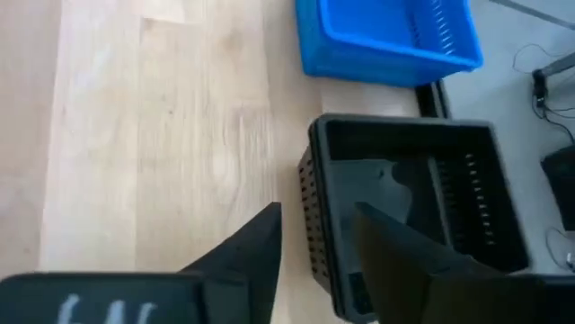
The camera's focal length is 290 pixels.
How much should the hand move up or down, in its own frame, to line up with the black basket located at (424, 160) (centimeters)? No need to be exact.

down 3

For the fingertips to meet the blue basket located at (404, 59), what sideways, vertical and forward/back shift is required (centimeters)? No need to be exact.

right 8; up 5; forward 14

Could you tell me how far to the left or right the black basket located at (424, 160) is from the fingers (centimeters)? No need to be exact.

right 11

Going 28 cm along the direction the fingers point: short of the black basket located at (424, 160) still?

No.

